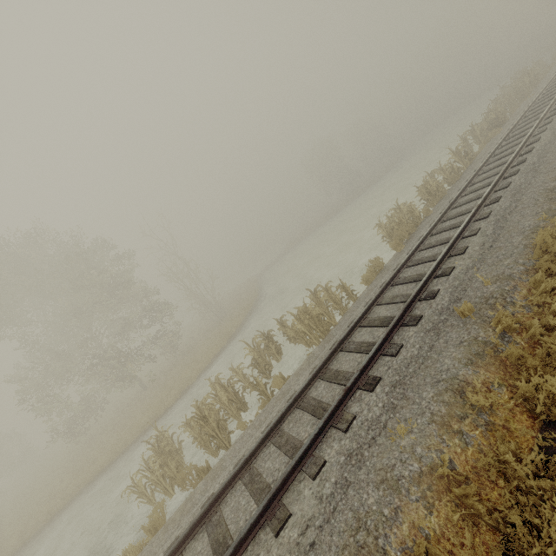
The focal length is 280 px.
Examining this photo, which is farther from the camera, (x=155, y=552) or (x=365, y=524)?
(x=155, y=552)

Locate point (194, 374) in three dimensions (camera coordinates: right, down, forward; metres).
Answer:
(-5.81, 6.71, 19.27)

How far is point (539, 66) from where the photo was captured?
83.0 ft

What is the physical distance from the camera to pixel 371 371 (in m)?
6.34

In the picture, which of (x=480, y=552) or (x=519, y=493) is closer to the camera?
(x=480, y=552)

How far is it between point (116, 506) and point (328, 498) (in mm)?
11611

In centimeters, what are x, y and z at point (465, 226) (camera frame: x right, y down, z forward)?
(601, -166, 892)

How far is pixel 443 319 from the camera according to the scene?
6.34 m

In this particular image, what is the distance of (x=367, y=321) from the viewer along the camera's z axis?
323 inches

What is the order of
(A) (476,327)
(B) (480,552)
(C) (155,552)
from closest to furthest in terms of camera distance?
1. (B) (480,552)
2. (A) (476,327)
3. (C) (155,552)

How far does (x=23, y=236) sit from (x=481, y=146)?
34250 mm

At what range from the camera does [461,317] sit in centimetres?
602

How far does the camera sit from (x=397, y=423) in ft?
16.2

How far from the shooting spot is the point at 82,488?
15.7 meters

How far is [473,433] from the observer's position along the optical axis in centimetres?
422

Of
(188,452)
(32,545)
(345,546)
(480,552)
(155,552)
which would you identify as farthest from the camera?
(32,545)

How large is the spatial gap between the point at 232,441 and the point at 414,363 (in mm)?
6987

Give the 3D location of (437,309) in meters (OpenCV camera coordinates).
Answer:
(3.81, 0.76, 6.64)

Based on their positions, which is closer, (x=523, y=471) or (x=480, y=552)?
(x=480, y=552)
